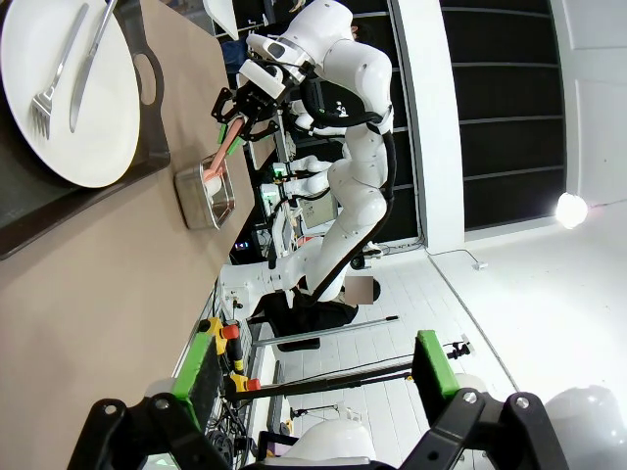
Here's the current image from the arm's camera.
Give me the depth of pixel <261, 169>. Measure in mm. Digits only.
2280

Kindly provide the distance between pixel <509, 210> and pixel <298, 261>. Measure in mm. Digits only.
4930

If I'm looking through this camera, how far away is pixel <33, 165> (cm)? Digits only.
24.2

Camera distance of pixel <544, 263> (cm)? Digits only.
394.9

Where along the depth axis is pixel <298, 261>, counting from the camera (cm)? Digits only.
113.4

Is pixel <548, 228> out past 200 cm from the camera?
yes

